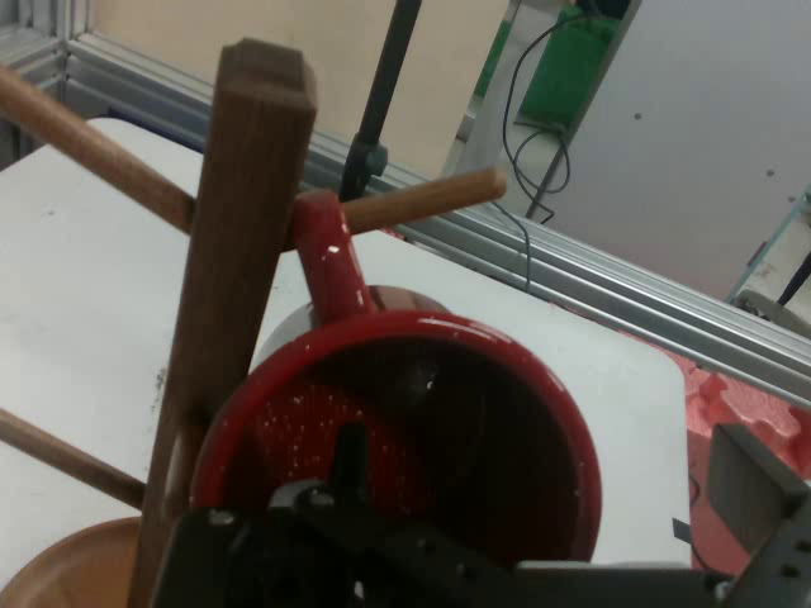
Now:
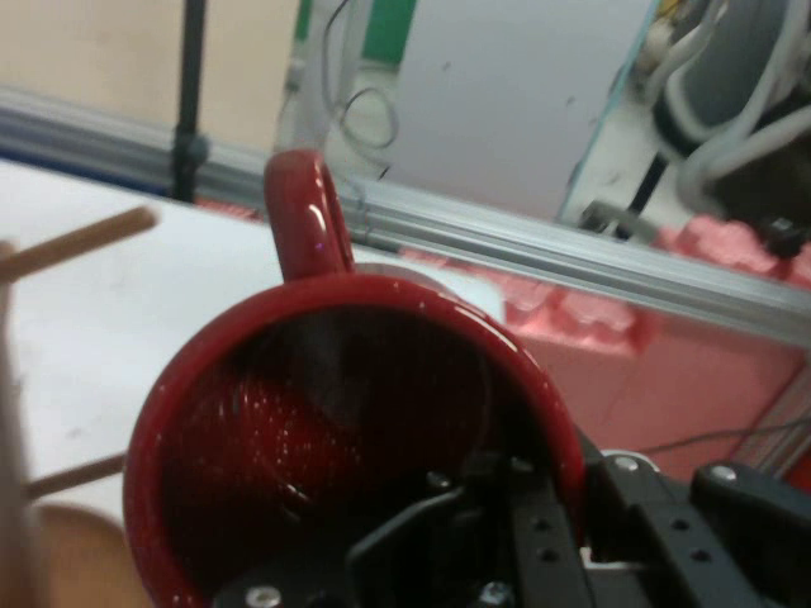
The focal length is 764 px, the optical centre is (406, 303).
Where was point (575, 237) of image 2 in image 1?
[759, 323]
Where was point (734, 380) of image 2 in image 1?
out of view
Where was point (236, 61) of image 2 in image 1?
[421, 81]
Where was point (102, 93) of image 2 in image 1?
hidden
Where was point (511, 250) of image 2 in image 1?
[684, 325]
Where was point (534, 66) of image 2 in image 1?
[736, 130]
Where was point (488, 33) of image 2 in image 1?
[692, 88]
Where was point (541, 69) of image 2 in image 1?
[744, 134]
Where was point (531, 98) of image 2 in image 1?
[726, 164]
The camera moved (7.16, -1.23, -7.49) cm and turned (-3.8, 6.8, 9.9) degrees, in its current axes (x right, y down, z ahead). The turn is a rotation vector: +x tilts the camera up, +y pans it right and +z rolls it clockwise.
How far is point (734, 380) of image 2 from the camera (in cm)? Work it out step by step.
Same point in image 1: out of view, so can't triangulate
Depth by eye ≈ 119.9 cm
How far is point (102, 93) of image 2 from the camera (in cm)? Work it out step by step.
Same point in image 1: hidden, so can't triangulate
Depth by eye ≈ 98.0 cm
